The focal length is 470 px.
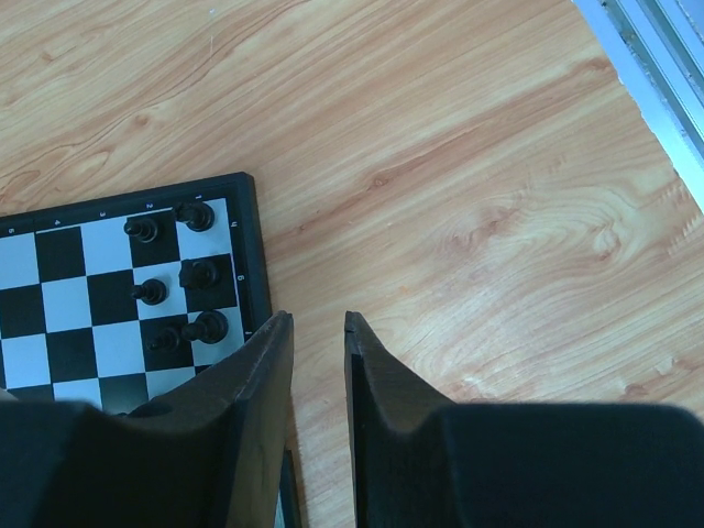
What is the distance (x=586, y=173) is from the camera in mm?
270

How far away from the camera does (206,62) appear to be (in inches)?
11.67

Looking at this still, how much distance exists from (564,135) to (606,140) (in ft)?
0.074

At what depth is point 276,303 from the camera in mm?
289

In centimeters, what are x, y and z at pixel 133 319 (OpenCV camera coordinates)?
(-13.2, 3.4, 28.2)

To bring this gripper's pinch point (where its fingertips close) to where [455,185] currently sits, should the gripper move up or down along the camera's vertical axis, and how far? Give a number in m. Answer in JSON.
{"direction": "up", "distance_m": 0.065}

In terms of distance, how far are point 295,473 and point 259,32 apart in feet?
0.898

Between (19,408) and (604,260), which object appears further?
(604,260)

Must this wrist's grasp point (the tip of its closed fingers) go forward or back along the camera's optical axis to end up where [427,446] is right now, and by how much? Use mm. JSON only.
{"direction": "back", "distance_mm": 112}

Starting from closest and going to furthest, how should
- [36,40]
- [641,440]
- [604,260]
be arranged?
[641,440], [604,260], [36,40]

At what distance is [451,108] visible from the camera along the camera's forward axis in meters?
0.279

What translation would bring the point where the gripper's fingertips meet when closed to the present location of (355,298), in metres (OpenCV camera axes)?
(0.013, 0.002, 0.135)

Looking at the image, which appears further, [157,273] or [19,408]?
[157,273]

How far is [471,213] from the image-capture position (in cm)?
27.7

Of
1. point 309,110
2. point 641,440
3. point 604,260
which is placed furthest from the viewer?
point 309,110

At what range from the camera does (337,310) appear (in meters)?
0.285

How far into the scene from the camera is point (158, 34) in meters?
0.300

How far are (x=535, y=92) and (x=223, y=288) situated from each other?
8.39 inches

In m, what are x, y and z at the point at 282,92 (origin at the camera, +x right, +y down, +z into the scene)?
(-0.043, -0.106, 0.291)

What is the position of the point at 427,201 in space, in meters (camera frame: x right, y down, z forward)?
(0.044, -0.037, 0.280)

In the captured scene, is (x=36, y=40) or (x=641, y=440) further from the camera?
(x=36, y=40)

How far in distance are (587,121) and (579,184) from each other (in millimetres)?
36

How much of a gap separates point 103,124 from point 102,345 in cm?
14.4

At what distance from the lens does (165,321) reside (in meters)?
0.280

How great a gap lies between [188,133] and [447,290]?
7.42 inches

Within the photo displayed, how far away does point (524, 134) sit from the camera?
274 millimetres

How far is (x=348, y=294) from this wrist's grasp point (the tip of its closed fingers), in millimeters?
136
